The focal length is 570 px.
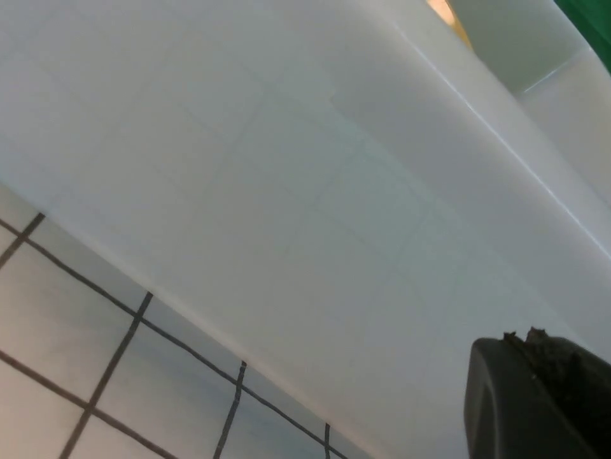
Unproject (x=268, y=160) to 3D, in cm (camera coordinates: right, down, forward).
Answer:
(-1.0, -1.9, 16.1)

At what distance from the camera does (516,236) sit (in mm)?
147

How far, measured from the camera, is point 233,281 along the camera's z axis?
0.21 m

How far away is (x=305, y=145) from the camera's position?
152mm

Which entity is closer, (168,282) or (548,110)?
(168,282)

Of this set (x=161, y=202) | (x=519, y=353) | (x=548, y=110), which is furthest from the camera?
(x=548, y=110)

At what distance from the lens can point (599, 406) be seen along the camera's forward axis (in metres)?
0.09

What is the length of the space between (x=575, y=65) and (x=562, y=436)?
0.57 metres

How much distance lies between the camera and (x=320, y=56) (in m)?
0.13

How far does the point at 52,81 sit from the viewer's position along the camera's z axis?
6.66 inches

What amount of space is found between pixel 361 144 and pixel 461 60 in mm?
30

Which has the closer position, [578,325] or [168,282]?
[578,325]

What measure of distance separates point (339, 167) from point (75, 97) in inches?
3.22

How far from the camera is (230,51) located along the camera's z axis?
139 millimetres

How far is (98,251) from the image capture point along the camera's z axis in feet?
0.73

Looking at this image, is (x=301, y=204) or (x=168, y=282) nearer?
(x=301, y=204)

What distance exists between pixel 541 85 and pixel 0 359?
562mm

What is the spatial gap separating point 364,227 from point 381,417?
119mm

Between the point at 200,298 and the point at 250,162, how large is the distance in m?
0.08

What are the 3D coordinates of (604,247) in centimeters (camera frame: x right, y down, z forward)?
(7.6, 0.5, 14.6)

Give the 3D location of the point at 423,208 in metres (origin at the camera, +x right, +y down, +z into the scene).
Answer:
(0.031, -0.006, 0.152)

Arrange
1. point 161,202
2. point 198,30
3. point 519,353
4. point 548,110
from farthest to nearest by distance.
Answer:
point 548,110, point 161,202, point 198,30, point 519,353

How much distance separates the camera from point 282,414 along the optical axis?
9.51 inches
